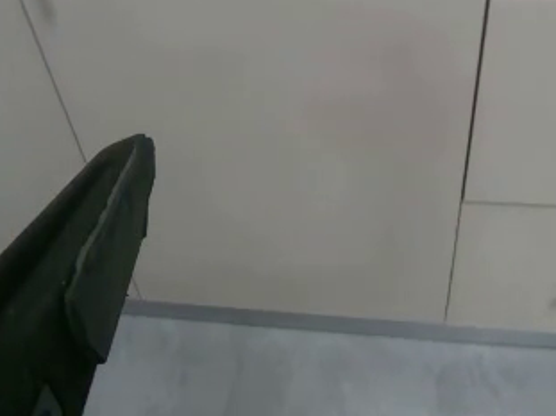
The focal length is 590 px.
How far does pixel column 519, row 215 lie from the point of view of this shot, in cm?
56.2 cm
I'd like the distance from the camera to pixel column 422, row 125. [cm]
51.1 cm
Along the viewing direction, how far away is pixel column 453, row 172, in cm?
54.0 cm
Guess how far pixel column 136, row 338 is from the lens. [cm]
87.7 cm
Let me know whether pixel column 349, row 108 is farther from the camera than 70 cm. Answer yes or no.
No
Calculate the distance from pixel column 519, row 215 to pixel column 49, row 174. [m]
0.502 m
